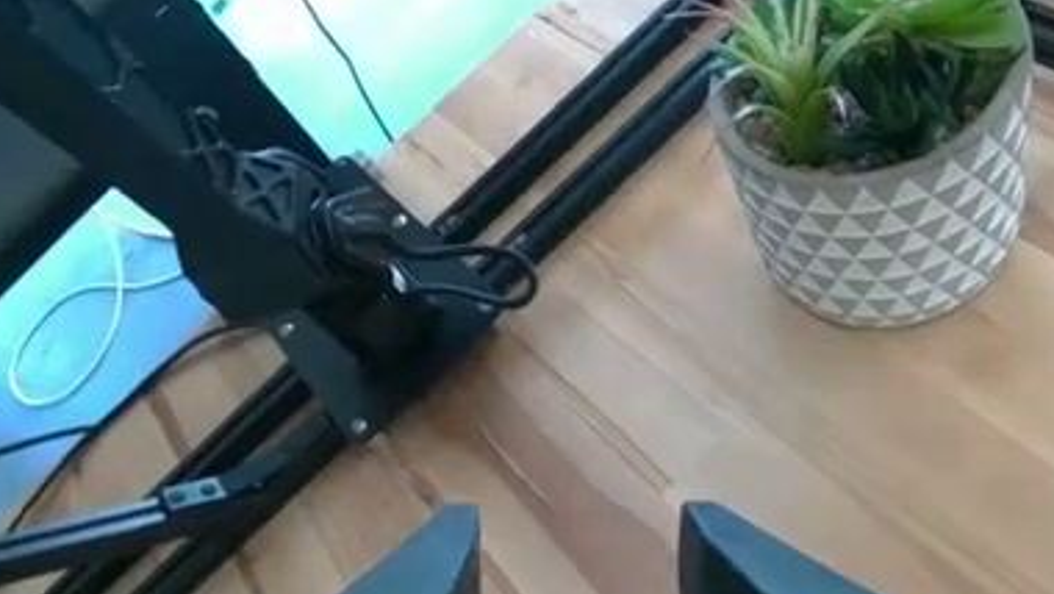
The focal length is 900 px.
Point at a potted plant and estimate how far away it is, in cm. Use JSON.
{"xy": [872, 81], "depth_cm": 35.0}
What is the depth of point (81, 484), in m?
0.66
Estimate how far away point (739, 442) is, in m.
0.47
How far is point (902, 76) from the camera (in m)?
0.35
